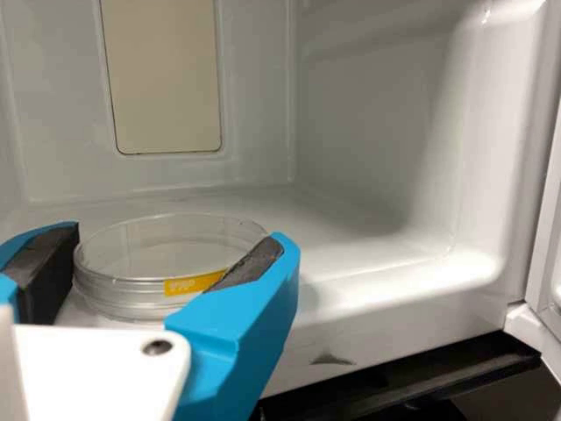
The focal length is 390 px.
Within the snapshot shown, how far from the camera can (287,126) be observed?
1.181 feet

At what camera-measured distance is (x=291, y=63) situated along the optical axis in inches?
13.56

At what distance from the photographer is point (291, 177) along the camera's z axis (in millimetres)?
370

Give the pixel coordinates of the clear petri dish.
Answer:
(132, 288)

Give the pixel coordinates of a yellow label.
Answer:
(191,282)

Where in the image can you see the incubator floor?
(351, 231)
